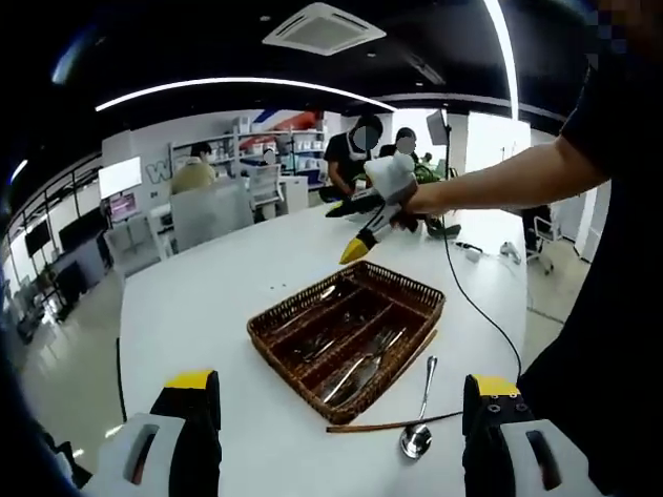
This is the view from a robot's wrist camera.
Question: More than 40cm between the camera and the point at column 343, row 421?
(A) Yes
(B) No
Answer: B

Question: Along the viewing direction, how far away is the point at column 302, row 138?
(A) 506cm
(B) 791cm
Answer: A

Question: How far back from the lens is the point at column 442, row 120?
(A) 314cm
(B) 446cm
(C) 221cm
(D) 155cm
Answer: D

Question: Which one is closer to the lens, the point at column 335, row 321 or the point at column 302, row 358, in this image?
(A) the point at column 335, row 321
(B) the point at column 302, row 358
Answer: B

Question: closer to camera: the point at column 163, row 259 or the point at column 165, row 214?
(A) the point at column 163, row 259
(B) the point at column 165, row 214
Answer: A

